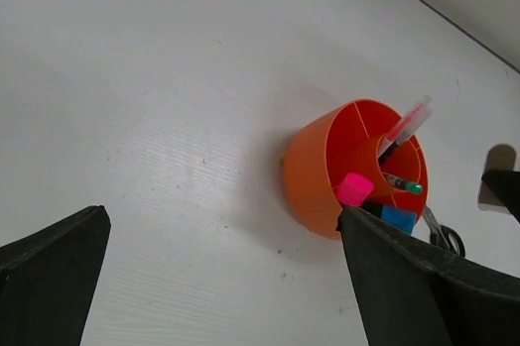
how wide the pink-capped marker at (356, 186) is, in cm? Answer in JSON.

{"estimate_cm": 3.4}

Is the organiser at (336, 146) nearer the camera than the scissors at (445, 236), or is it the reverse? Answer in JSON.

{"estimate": "organiser"}

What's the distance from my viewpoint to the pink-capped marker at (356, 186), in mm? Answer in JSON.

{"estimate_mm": 337}

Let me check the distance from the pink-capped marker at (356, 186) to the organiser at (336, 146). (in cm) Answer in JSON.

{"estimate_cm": 9.5}

